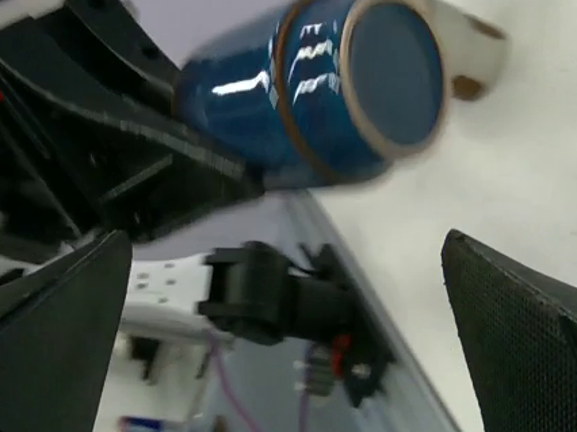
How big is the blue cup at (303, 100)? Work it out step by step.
Real span ≈ 7.4 cm
Endpoints: (216, 141), (436, 40)
Apparent span = √((436 − 216)² + (141 − 40)²) = 242 px
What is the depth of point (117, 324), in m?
0.135
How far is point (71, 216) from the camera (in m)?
0.222
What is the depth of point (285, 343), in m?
0.700
